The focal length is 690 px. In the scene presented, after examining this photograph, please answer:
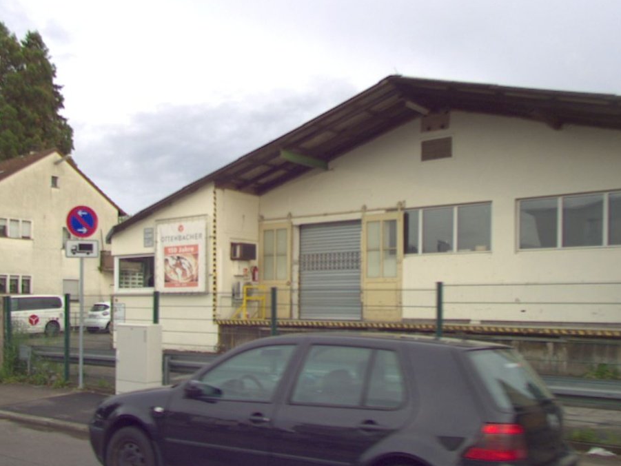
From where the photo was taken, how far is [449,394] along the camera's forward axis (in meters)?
4.33

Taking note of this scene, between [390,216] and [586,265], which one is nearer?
[586,265]

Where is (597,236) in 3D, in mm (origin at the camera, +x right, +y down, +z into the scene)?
(6474, 116, 16575)

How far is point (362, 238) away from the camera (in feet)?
64.7

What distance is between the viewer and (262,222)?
21.8 metres

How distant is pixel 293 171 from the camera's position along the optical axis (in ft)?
69.1

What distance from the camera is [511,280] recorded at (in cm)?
1739

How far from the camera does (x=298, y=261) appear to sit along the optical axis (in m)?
21.4

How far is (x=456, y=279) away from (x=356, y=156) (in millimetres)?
4541

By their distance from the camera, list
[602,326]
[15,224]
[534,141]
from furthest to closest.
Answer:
[15,224]
[534,141]
[602,326]

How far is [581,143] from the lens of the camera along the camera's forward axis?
16.9 metres

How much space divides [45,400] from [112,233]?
28.3 m

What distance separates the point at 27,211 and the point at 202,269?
58.8ft

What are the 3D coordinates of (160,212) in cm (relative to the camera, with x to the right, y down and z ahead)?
(-479, -63, 2158)

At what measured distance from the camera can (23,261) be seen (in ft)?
110

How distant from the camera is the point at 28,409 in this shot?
10349 millimetres

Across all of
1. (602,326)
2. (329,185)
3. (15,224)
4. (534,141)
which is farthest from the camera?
(15,224)

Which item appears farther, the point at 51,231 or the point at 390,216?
the point at 51,231

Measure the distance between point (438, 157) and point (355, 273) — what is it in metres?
3.96

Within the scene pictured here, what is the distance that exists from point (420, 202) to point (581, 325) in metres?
5.01

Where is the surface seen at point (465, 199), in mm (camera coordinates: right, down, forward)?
(3880, -789, 18246)

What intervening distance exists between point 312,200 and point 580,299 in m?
7.88

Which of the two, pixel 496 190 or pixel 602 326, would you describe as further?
pixel 496 190
